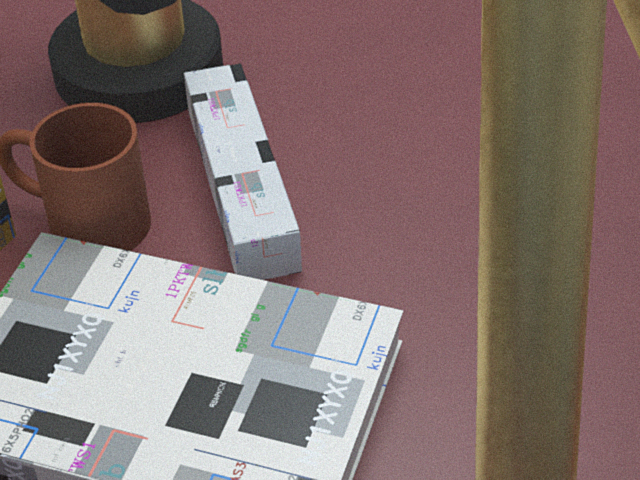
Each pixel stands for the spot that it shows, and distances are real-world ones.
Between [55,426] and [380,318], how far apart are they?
200 millimetres

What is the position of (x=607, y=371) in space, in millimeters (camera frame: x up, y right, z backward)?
(-79, 173, -769)

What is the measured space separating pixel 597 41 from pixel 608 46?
58.8 centimetres

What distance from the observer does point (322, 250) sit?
0.85 m

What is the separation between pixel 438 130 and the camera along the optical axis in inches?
36.82

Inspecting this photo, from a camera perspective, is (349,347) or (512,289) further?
(349,347)

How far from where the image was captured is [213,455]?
69.7 cm

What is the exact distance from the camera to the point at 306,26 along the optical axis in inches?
40.68

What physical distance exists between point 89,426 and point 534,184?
0.35m

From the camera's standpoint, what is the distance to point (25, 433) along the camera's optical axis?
711 millimetres

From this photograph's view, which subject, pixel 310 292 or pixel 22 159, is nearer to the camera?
pixel 310 292

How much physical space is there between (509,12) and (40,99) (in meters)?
0.61

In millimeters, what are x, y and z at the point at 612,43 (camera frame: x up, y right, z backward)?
(155, 231, -1006)

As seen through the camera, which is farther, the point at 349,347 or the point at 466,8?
the point at 466,8

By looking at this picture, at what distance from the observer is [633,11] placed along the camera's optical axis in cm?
31.6

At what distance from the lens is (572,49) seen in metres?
0.43

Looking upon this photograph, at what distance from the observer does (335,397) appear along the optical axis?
72.4 cm

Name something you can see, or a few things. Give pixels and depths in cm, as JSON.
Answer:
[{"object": "mug", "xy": [87, 193], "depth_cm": 80.6}]
